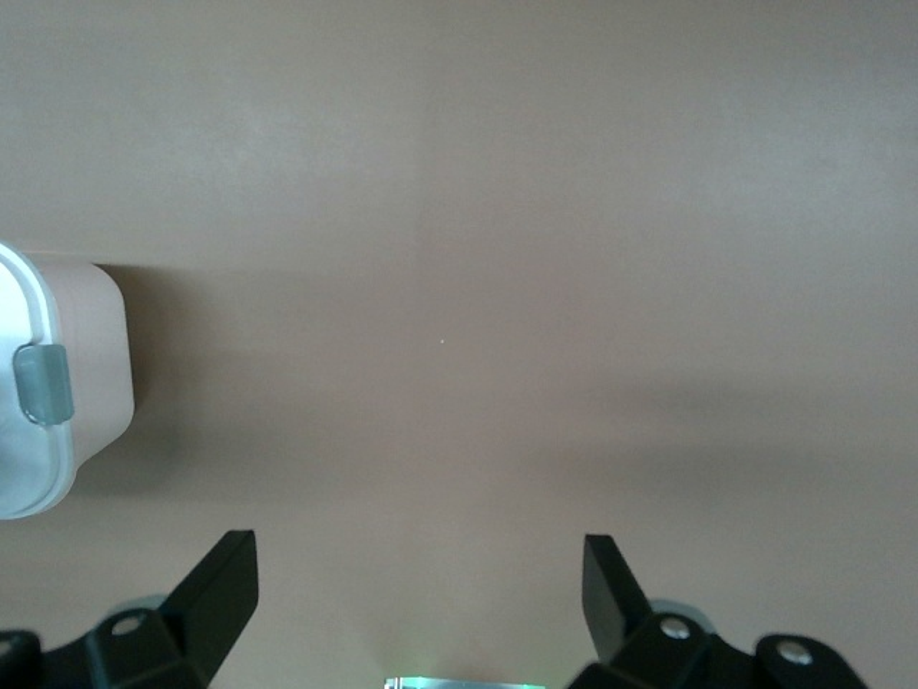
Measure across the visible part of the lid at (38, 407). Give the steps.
True size ≈ 20.3 cm
Edges: (38, 272), (38, 511)
Size in pixels = 511 − 272 = 239 px
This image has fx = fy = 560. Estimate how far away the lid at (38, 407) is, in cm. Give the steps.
Distance from the camera = focal length × true size ÷ size in pixels = 560 × 20.3 ÷ 239 = 47.6 cm
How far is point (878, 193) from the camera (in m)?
0.55
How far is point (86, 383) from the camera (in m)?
0.50
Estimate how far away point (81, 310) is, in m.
0.49
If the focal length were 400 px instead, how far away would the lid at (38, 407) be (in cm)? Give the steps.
Distance from the camera = focal length × true size ÷ size in pixels = 400 × 20.3 ÷ 239 = 34.0 cm
